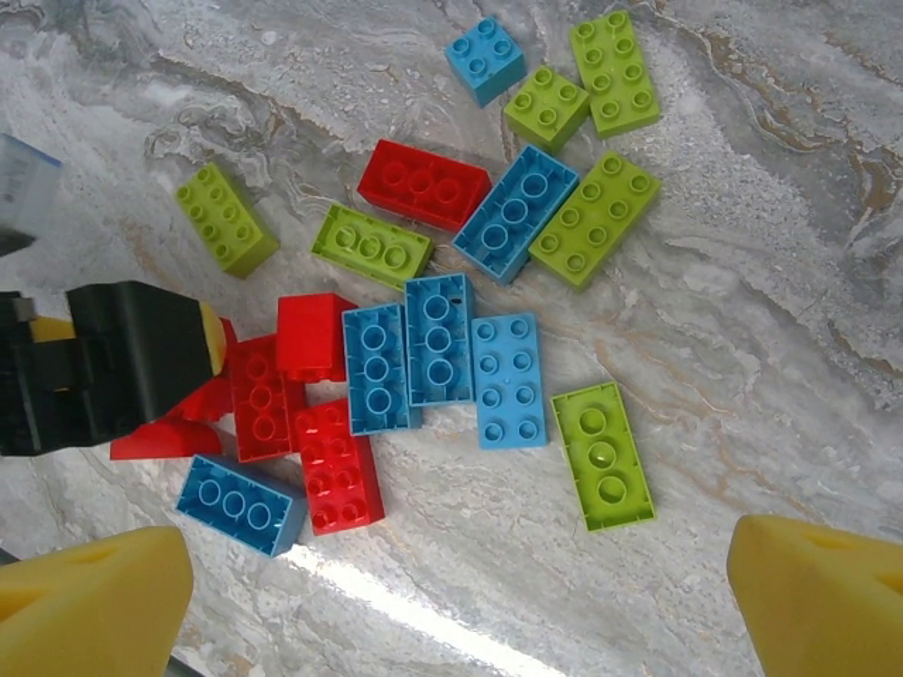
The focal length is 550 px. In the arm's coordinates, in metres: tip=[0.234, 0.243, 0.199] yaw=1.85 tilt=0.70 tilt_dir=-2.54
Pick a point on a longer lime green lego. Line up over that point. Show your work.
Longer lime green lego: pixel (390, 254)
Spot straight below the gripper: (555, 488)
Gap right in the picture ≈ -0.081 m
Gap up in the picture ≈ 0.123 m
Picture right, in the arm's axes = (cos(yaw), sin(yaw)) = (cos(1.85), sin(1.85)) = (-0.276, 0.961)
Picture up, in the arm's axes = (-sin(yaw), cos(yaw)) = (-0.961, -0.276)
Move = gap right · picture right + gap up · picture up = -0.081 · (-0.276, 0.961) + 0.123 · (-0.961, -0.276) = (-0.096, -0.112) m
Goal = tip + move = (0.234, 0.243) + (-0.096, -0.112) = (0.138, 0.131) m
Length of the move = √((-0.096)² + (-0.112)²) = 0.148 m
Already lined up (within 0.02 m)? 0.148 ≥ 0.02, so no
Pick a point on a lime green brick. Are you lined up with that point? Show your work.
Lime green brick: pixel (613, 196)
Spot straight below the gripper: (555, 488)
Gap right in the picture ≈ 0.036 m
Gap up in the picture ≈ 0.136 m
Picture right, in the arm's axes = (cos(yaw), sin(yaw)) = (cos(1.85), sin(1.85)) = (-0.276, 0.961)
Picture up, in the arm's axes = (-sin(yaw), cos(yaw)) = (-0.961, -0.276)
Move = gap right · picture right + gap up · picture up = 0.036 · (-0.276, 0.961) + 0.136 · (-0.961, -0.276) = (-0.141, -0.003) m
Goal = tip + move = (0.234, 0.243) + (-0.141, -0.003) = (0.093, 0.240) m
Length of the move = √((-0.141)² + (-0.003)²) = 0.141 m
Lined up (within 0.02 m)? 0.141 ≥ 0.02, so no
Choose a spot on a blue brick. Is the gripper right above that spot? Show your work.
Blue brick: pixel (497, 236)
Spot straight below the gripper: (555, 488)
Gap right in the picture ≈ -0.021 m
Gap up in the picture ≈ 0.125 m
Picture right, in the arm's axes = (cos(yaw), sin(yaw)) = (cos(1.85), sin(1.85)) = (-0.276, 0.961)
Picture up, in the arm's axes = (-sin(yaw), cos(yaw)) = (-0.961, -0.276)
Move = gap right · picture right + gap up · picture up = -0.021 · (-0.276, 0.961) + 0.125 · (-0.961, -0.276) = (-0.114, -0.055) m
Goal = tip + move = (0.234, 0.243) + (-0.114, -0.055) = (0.120, 0.188) m
Length of the move = √((-0.114)² + (-0.055)²) = 0.127 m
Lined up (within 0.02 m)? 0.127 ≥ 0.02, so no
